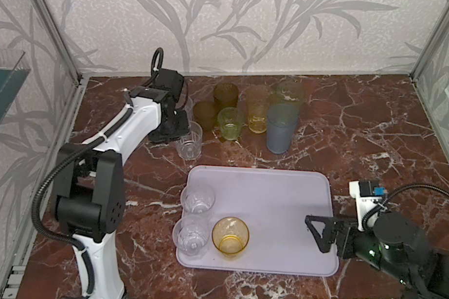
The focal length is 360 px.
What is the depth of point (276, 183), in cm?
99.2
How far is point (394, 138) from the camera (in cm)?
107.9
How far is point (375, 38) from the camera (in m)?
1.18
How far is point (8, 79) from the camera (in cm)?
72.3
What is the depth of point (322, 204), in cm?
95.7
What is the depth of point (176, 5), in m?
1.07
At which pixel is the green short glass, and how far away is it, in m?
(231, 119), 1.072 m
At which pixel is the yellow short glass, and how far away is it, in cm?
(231, 235), 86.9 cm
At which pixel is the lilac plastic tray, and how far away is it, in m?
(273, 203), 0.967 m
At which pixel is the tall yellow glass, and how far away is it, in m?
(256, 98), 1.048 m
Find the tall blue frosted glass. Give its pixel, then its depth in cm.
(283, 116), 103.5 cm
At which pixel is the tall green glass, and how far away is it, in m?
(290, 86), 1.270 m
